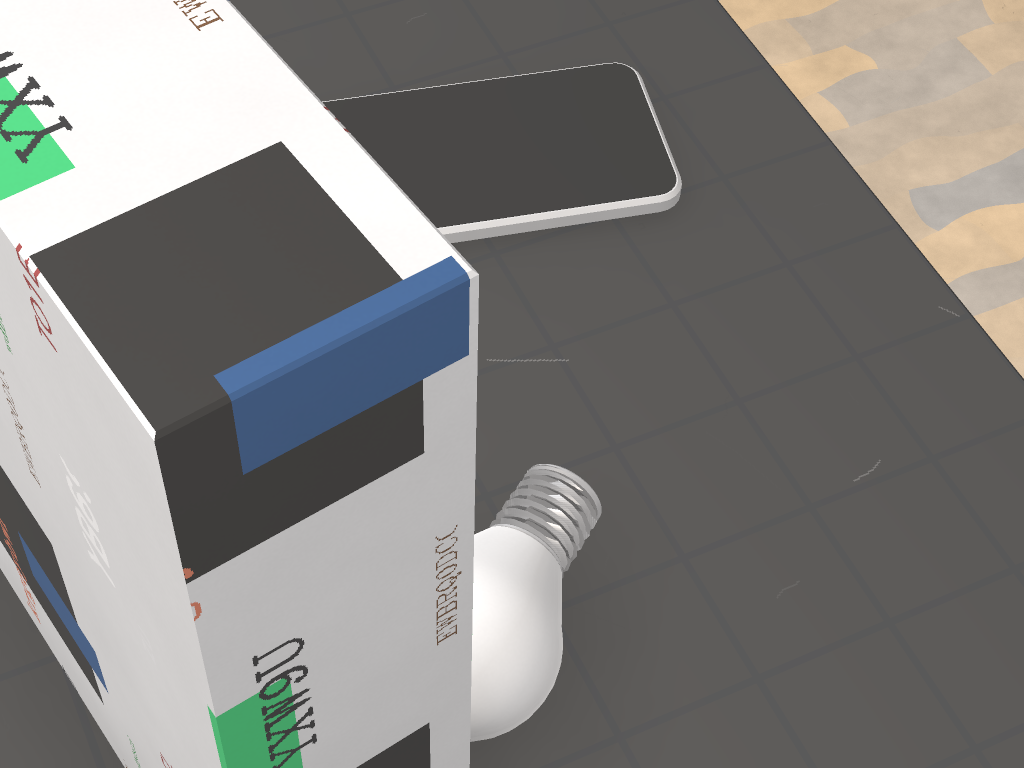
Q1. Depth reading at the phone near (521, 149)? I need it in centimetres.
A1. ~63.6 centimeters

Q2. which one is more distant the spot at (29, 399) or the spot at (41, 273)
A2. the spot at (29, 399)

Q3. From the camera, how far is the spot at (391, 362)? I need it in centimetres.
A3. ~27.8 centimeters

